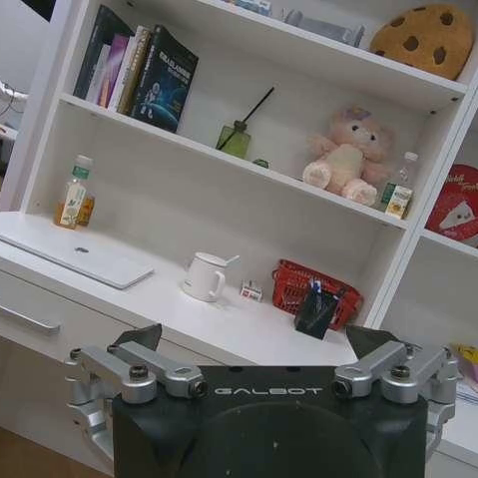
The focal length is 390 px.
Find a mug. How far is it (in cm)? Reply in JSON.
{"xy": [204, 283], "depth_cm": 88.1}
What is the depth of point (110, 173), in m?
1.241
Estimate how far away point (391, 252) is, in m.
0.978
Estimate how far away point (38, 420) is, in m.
1.252
